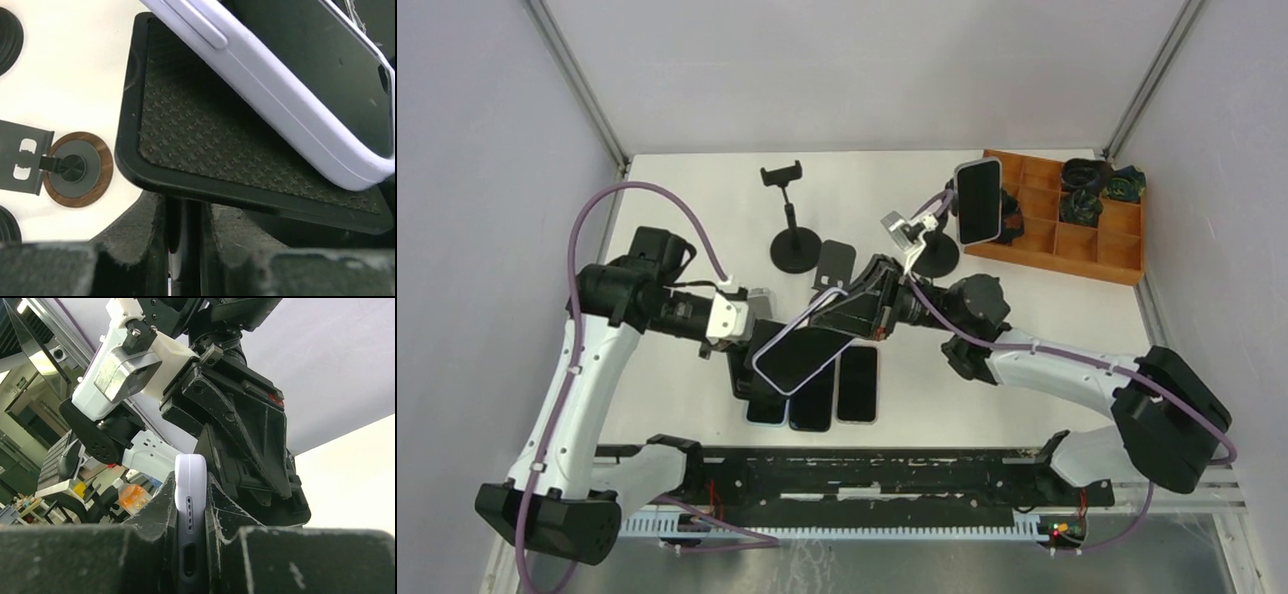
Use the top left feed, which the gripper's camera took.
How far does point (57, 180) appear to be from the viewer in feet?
1.395

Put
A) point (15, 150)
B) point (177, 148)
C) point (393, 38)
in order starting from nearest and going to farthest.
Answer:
point (177, 148)
point (15, 150)
point (393, 38)

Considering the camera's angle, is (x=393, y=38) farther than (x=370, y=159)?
Yes

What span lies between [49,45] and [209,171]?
47.7 centimetres

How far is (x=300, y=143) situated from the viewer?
0.251 feet

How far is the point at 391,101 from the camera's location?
99mm

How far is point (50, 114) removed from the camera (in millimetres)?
455

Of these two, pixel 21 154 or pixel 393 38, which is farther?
pixel 393 38

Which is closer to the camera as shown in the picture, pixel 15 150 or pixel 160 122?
pixel 160 122

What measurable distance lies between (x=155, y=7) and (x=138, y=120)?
2.4cm

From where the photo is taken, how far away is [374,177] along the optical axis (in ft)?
0.252

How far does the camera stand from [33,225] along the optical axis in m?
0.431

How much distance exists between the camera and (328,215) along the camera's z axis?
0.078 metres

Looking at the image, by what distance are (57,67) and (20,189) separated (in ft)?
0.615

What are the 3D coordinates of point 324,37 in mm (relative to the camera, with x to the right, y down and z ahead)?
(36, -31, 98)

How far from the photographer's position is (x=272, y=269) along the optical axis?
35 mm

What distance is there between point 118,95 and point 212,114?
379 mm

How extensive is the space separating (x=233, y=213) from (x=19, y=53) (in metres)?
0.488

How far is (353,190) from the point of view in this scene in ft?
0.276

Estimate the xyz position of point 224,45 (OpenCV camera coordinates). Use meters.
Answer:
(0.005, -0.021, 0.071)

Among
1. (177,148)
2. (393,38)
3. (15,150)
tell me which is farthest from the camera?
(393,38)

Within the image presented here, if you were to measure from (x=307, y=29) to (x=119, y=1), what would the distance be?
1.409 ft

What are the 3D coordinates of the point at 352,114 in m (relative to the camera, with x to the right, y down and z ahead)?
(0.036, -0.008, 0.081)
